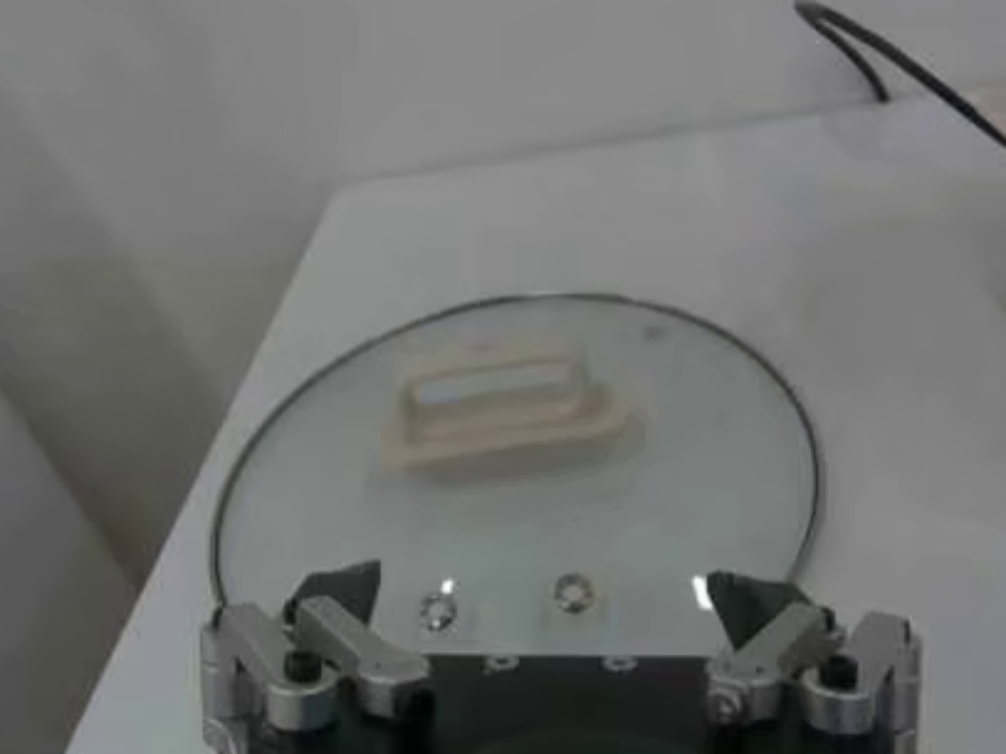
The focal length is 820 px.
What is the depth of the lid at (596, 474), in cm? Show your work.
Real span ≈ 28.1 cm
Endpoints: (233, 474), (819, 474)
Span in pixels = 819 - 233 = 586 px
Distance = focal length * real span / span in pixels = 820 * 28.1 / 586 = 39.3 cm
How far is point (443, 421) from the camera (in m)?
0.364
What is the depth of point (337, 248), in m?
0.603
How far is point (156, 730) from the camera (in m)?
0.313
